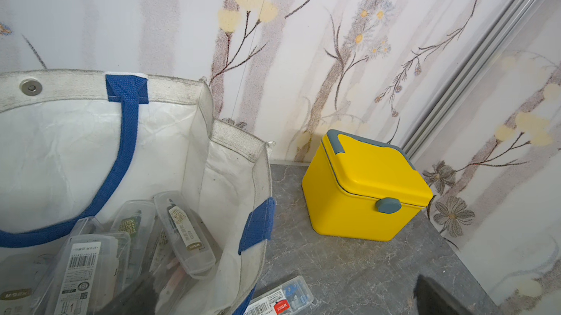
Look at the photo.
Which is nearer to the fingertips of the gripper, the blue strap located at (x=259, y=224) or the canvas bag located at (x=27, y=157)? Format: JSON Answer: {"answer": "blue strap"}
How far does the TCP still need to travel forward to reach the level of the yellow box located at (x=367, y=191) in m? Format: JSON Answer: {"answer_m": 0.299}
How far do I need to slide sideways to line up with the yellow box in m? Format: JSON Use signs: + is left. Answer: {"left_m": -0.142}
